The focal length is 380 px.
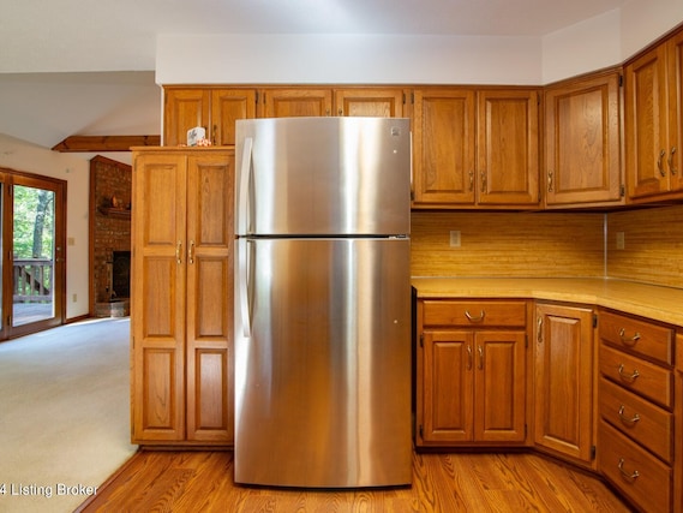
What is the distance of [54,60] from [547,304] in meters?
3.53

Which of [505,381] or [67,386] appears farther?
[67,386]

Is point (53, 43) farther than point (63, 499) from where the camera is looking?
Yes

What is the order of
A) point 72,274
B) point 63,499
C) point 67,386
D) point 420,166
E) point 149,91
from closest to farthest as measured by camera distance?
1. point 63,499
2. point 420,166
3. point 67,386
4. point 149,91
5. point 72,274

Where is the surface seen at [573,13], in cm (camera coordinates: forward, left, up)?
(211, -128, 134)

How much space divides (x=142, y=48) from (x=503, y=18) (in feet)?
7.38

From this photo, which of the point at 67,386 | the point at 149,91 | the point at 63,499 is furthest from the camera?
the point at 149,91

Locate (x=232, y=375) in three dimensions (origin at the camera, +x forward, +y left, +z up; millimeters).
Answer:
(2008, 568, -619)

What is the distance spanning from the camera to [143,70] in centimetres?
280

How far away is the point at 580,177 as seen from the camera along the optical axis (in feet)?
7.18

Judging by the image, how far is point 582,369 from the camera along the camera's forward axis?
72.3 inches

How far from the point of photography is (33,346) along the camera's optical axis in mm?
4328

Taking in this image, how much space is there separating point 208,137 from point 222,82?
1.15 feet

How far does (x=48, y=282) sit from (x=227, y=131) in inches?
175

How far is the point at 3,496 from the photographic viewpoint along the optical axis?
176cm

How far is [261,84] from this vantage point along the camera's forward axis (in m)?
2.37

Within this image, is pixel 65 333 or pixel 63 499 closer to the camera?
pixel 63 499

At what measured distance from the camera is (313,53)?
2346 mm

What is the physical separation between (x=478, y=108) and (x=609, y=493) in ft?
6.88

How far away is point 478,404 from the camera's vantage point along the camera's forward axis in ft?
6.56

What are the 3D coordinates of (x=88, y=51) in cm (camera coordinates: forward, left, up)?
(257, 168, 136)

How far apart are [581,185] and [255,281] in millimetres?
1892

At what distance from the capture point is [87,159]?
5841mm
